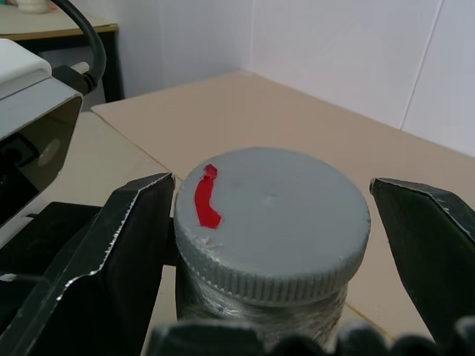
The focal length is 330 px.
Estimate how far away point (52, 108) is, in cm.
9.9
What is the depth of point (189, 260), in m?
0.067
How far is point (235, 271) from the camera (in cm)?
6.2
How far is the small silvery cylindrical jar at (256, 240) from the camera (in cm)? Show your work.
Actual span ≈ 4.0 cm
Endpoints: (175, 215), (355, 272)
Apparent span = sqrt((355 - 175)^2 + (272 - 215)^2) = 189 px
Depth = focal length * actual span / apparent span = 330 * 4.0 / 189 = 7.0 cm
